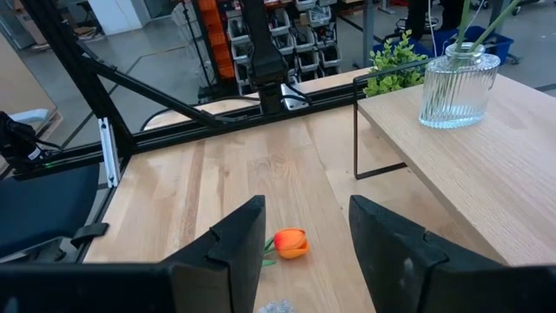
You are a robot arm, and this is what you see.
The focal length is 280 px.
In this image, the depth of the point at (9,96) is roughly 97.7 inches.
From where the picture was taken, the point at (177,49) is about 167.5 inches away.
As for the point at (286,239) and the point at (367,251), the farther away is the point at (286,239).
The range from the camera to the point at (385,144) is 21.1 inches.
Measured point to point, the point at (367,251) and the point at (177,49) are 187.6 inches apart.
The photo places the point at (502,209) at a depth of 8.8 inches.
